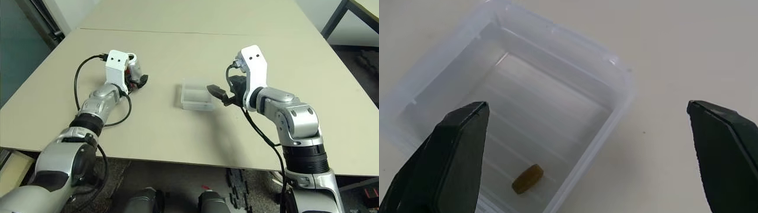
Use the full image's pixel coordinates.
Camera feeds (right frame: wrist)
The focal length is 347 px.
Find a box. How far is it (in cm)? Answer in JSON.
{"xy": [576, 80], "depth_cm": 24.3}
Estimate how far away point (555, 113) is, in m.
0.233
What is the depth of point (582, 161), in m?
0.207
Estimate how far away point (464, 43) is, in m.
0.225
